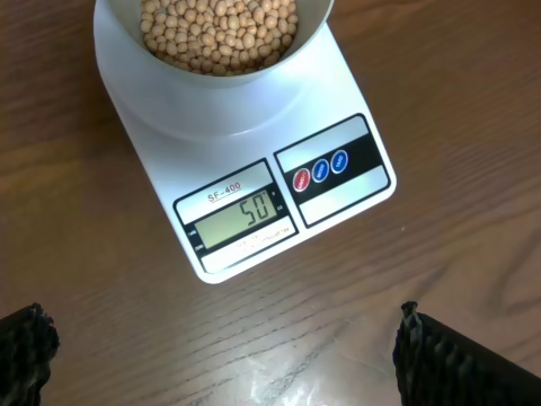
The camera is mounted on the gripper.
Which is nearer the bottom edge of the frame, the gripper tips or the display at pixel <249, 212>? The gripper tips are nearer the bottom of the frame than the display at pixel <249, 212>.
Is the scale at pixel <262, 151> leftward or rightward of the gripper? Going by the photo, right.
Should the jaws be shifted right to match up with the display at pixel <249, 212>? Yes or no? yes
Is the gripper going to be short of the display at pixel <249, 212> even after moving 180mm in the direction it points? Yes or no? no
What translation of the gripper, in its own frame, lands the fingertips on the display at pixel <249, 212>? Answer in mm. Move 14mm right, 39mm down and 143mm forward.
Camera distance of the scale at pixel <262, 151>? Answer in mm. I'd say 239mm.
